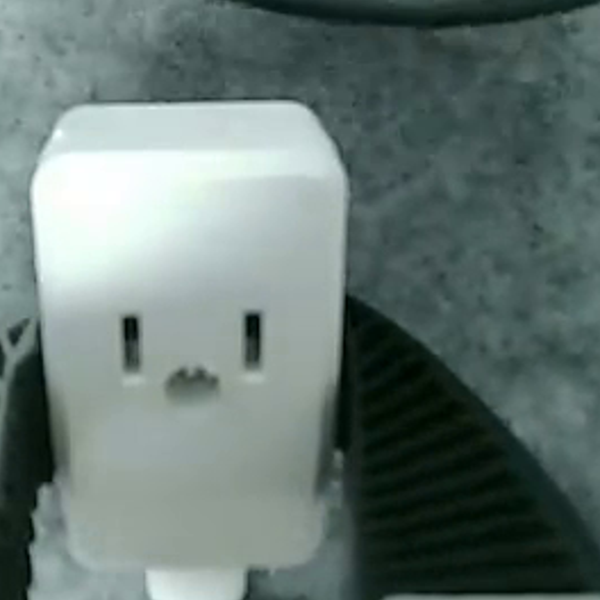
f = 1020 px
The longest side of the white outlet socket at (189, 230) is approximately 53 mm.
The width of the white outlet socket at (189, 230) is 31 mm.
